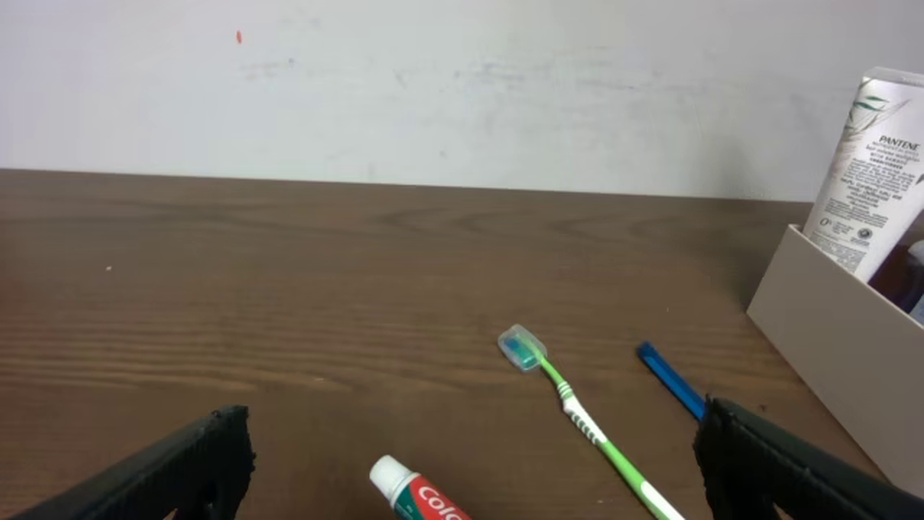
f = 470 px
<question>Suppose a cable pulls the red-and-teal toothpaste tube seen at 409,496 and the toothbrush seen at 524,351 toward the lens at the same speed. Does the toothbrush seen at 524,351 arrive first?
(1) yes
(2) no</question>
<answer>(2)</answer>
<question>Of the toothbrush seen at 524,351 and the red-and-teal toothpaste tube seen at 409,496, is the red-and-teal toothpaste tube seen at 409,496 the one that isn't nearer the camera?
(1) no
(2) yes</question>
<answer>(1)</answer>
